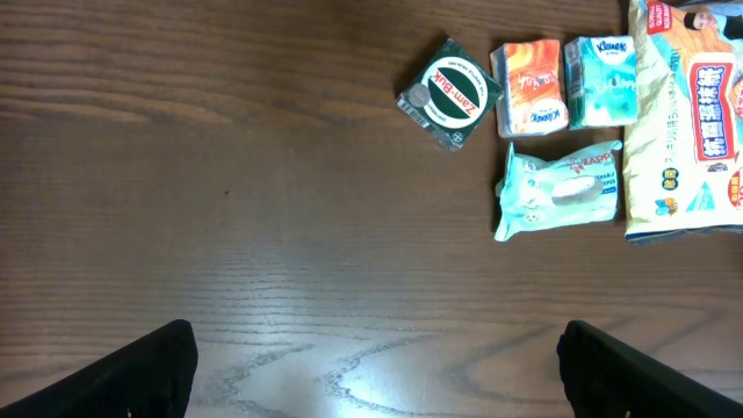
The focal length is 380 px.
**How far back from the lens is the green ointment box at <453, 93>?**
The depth is 29.6cm.

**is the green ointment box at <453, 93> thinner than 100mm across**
Yes

